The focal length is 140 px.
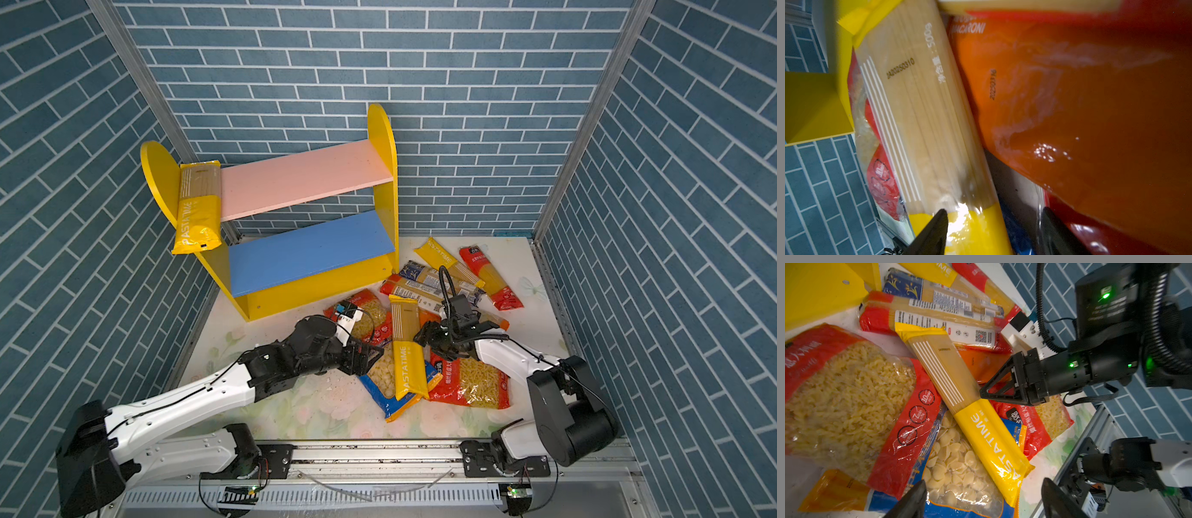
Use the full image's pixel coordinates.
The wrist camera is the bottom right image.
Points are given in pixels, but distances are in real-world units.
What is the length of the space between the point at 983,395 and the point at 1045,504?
157 millimetres

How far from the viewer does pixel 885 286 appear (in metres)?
0.283

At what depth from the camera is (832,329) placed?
20.0cm

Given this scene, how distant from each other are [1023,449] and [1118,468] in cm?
19.0

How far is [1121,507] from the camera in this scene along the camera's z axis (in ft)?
1.312

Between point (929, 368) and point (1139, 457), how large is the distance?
400 millimetres

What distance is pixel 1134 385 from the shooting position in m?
0.481

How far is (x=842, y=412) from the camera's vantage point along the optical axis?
16.1 cm

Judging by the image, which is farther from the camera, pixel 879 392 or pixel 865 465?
pixel 879 392

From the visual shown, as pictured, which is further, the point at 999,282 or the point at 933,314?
the point at 999,282

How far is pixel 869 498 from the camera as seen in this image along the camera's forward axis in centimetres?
16.0

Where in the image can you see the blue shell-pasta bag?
(952,462)

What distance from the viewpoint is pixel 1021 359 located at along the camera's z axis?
0.189 metres

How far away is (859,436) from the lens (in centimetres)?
15.6

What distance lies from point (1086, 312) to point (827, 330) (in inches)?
12.61

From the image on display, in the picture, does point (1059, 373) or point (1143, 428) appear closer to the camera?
point (1059, 373)

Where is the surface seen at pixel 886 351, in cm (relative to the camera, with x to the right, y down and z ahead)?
(-17.8, -8.8, 26.4)

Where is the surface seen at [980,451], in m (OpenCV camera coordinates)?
(-0.004, 0.068, 0.214)
